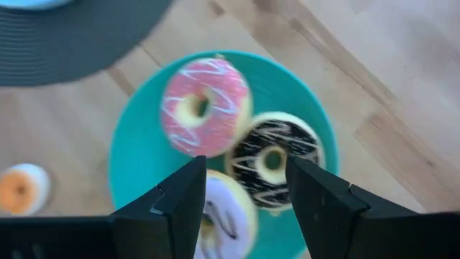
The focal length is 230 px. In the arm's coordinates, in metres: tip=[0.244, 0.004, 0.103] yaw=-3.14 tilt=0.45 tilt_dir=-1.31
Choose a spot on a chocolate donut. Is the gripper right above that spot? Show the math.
Chocolate donut: at (274, 162)
Going straight down, the gripper lands at: (253, 159)
Offset right in the picture: about 0.018 m
Offset up in the picture: about -0.003 m
Picture right, in the arm's axes = (cos(yaw), sin(yaw)) = (cos(-3.14), sin(-3.14)) = (-1.000, -0.002)
Picture up, in the arm's axes = (-sin(yaw), cos(yaw)) = (0.002, -1.000)
Move = offset right * picture right + offset up * picture up = 0.018 * (-1.000, -0.002) + (-0.003) * (0.002, -1.000) = (-0.018, 0.003) m
New position = tip + move = (0.244, 0.004) + (-0.018, 0.003) = (0.226, 0.007) m
Distance to move = sqrt((-0.018)^2 + 0.003^2) = 0.018 m
Lined up (within 0.02 m)? 0.018 < 0.02, so yes
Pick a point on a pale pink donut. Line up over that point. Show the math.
Pale pink donut: at (224, 216)
Going straight down, the gripper lands at: (253, 159)
Offset right in the picture: about -0.020 m
Offset up in the picture: about -0.041 m
Picture right, in the arm's axes = (cos(yaw), sin(yaw)) = (cos(-3.14), sin(-3.14)) = (-1.000, -0.002)
Picture up, in the arm's axes = (-sin(yaw), cos(yaw)) = (0.002, -1.000)
Move = offset right * picture right + offset up * picture up = -0.020 * (-1.000, -0.002) + (-0.041) * (0.002, -1.000) = (0.020, 0.041) m
New position = tip + move = (0.244, 0.004) + (0.020, 0.041) = (0.264, 0.045) m
Distance to move = sqrt(0.020^2 + 0.041^2) = 0.046 m
Lined up before the move (within 0.02 m)? 0.046 >= 0.02, so no
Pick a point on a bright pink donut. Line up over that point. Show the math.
Bright pink donut: at (205, 107)
Going straight down, the gripper lands at: (253, 159)
Offset right in the picture: about -0.040 m
Offset up in the picture: about 0.043 m
Picture right, in the arm's axes = (cos(yaw), sin(yaw)) = (cos(-3.14), sin(-3.14)) = (-1.000, -0.002)
Picture up, in the arm's axes = (-sin(yaw), cos(yaw)) = (0.002, -1.000)
Move = offset right * picture right + offset up * picture up = -0.040 * (-1.000, -0.002) + 0.043 * (0.002, -1.000) = (0.040, -0.043) m
New position = tip + move = (0.244, 0.004) + (0.040, -0.043) = (0.284, -0.039) m
Distance to move = sqrt(0.040^2 + (-0.043)^2) = 0.059 m
Lined up before the move (within 0.02 m)? 0.059 >= 0.02, so no
